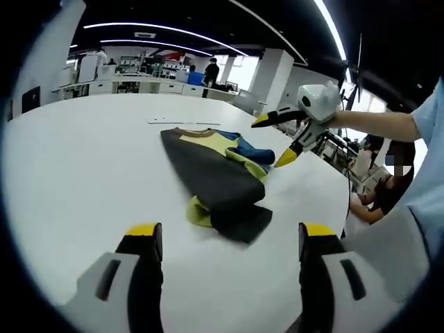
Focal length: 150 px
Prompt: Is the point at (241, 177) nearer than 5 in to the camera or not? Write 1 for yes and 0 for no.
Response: 0

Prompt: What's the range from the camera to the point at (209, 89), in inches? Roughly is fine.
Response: 99 in

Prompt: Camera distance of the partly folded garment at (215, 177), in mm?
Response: 245 mm

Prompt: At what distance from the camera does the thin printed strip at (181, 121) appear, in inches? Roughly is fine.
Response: 20 in

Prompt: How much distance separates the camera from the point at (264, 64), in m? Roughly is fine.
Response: 3.76 m

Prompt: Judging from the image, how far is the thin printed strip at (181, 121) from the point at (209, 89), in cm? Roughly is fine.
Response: 237 cm

